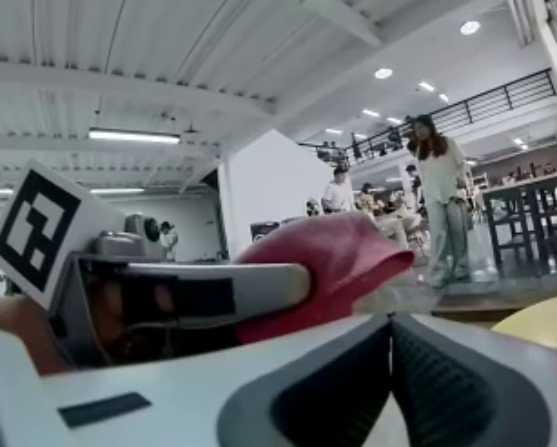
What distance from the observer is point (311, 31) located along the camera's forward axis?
2330mm

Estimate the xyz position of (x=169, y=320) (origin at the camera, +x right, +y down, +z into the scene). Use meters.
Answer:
(-0.064, 0.056, 0.166)

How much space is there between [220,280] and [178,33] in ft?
9.571

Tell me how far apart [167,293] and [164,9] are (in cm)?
274.0

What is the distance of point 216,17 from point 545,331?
2.914m

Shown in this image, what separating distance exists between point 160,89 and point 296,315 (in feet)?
11.614

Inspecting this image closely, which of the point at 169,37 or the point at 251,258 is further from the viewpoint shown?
the point at 169,37

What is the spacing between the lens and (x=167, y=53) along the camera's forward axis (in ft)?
8.423

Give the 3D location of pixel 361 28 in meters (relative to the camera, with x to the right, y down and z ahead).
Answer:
(0.638, -1.780, 2.033)

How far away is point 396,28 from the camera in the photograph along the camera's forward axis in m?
2.012

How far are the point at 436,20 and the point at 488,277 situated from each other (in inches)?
98.96

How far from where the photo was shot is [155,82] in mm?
2996

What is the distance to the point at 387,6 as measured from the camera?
74.84 inches

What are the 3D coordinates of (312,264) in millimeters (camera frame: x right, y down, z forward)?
(22, 28, 187)

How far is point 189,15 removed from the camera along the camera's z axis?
2084 millimetres

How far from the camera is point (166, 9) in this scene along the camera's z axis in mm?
2007

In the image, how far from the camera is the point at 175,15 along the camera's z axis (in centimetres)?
207.3

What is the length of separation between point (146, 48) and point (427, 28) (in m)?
2.716

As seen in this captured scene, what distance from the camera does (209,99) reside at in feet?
10.927
